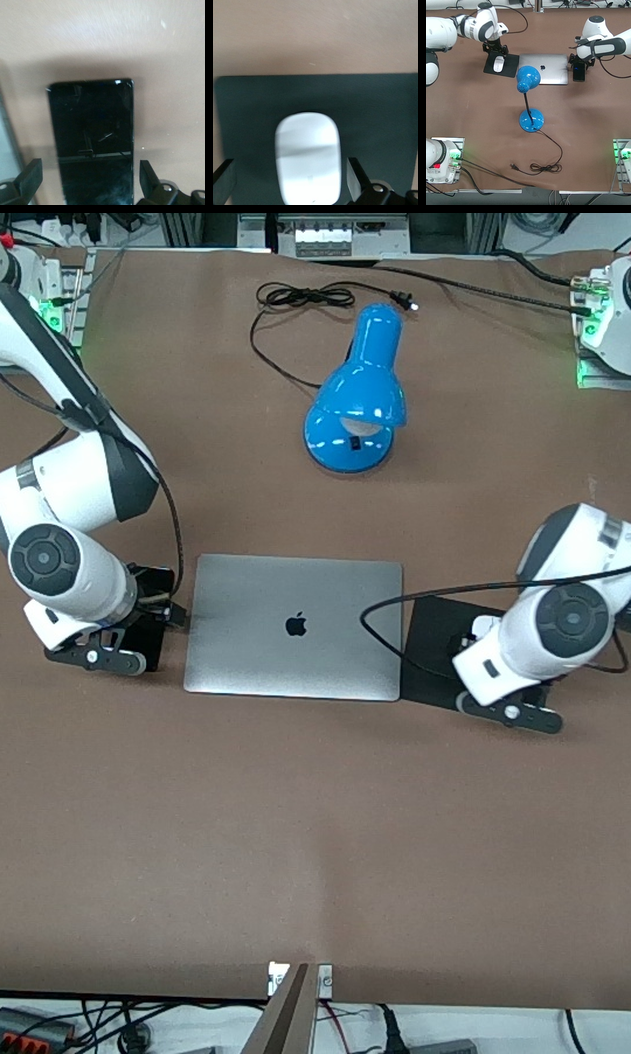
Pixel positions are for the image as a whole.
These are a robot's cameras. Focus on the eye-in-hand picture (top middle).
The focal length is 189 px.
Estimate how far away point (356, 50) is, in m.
0.171
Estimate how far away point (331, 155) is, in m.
0.178
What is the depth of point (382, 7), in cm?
16.2
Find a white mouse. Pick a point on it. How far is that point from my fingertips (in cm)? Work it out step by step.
Where the fingertips would meet: pixel (292, 161), depth ≈ 16.4 cm
White mouse: pixel (308, 157), depth ≈ 17.7 cm
Ahead = object depth − fingertip depth = 17.7 − 16.4 = 1.3 cm
Right of the fingertips ≈ 1.4 cm
Down from the fingertips ≈ 0.1 cm
Distance = √(ahead² + right² + down²) = √(1.3² + 1.4² + 0.1²) = 1.9 cm
